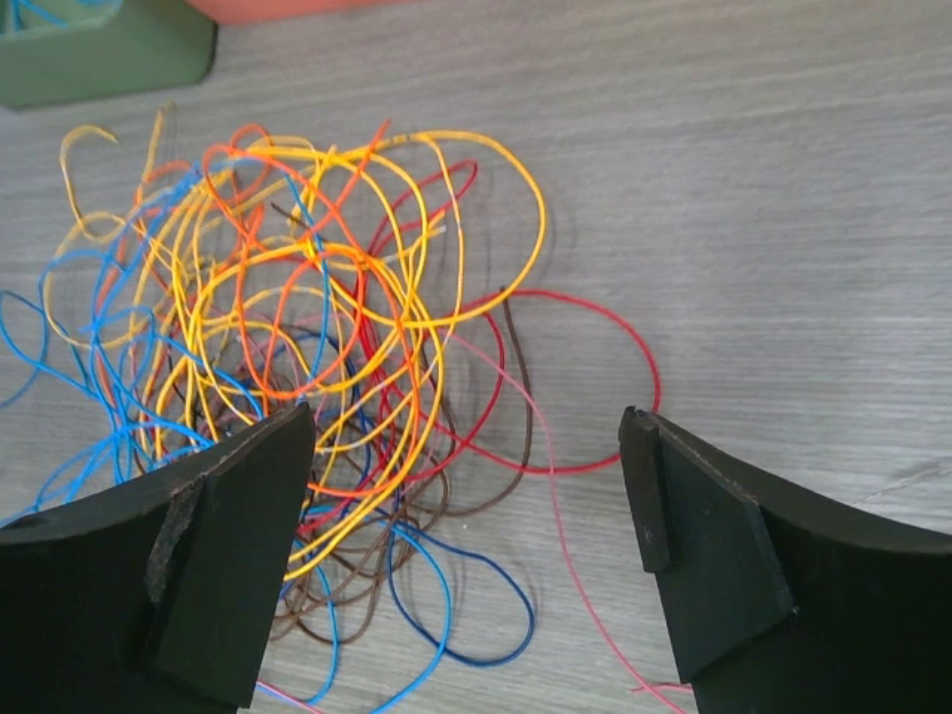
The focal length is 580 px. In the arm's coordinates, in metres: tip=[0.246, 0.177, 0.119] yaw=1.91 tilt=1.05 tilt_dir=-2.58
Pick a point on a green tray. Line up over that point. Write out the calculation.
Green tray: pixel (127, 45)
Spot straight below the gripper: (558, 431)
Error right in the image ~ -0.206 m
Error up in the image ~ 0.191 m
Image right, in the arm's axes = (cos(yaw), sin(yaw)) = (cos(1.91), sin(1.91)) = (-0.333, 0.943)
Image up, in the arm's axes = (-sin(yaw), cos(yaw)) = (-0.943, -0.333)
Move = error right * image right + error up * image up = -0.206 * (-0.333, 0.943) + 0.191 * (-0.943, -0.333) = (-0.112, -0.258) m
Goal = tip + move = (0.246, 0.177) + (-0.112, -0.258) = (0.134, -0.081) m
Length of the move = sqrt((-0.112)**2 + (-0.258)**2) = 0.281 m
Lined up before the move (within 0.02 m)? 0.281 >= 0.02, so no
